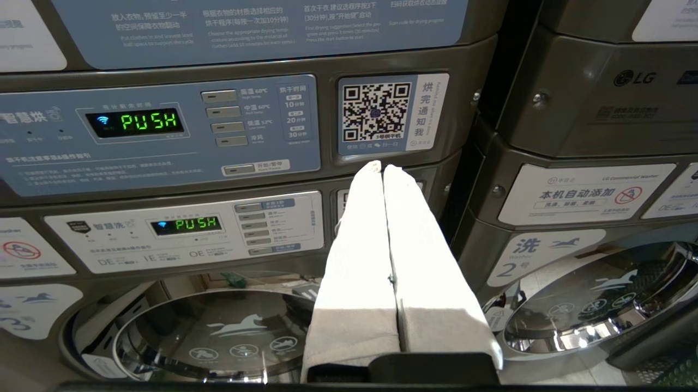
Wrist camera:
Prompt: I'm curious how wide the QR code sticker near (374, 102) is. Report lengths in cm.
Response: Best guess: 6.2 cm.

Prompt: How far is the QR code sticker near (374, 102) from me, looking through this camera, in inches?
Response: 12.9 in or so.

